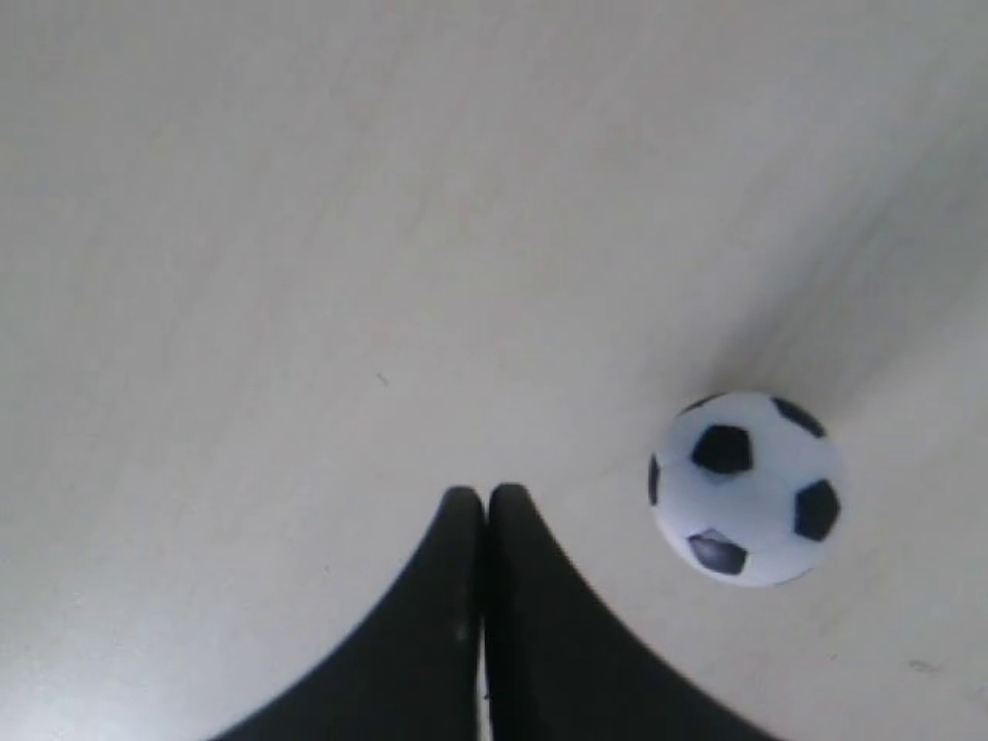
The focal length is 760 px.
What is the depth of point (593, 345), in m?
0.16
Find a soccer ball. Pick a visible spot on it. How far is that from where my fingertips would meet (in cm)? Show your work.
Where the fingertips would meet: at (488, 542), depth ≈ 12.0 cm
Soccer ball: at (746, 488), depth ≈ 12.8 cm
Ahead = object depth − fingertip depth = 12.8 − 12.0 = 0.8 cm
Right of the fingertips ≈ 4.3 cm
Down from the fingertips ≈ -0.7 cm
Distance = √(ahead² + right² + down²) = √(0.8² + 4.3² + (-0.7)²) = 4.4 cm
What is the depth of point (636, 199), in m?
0.14
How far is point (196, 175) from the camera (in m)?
0.15
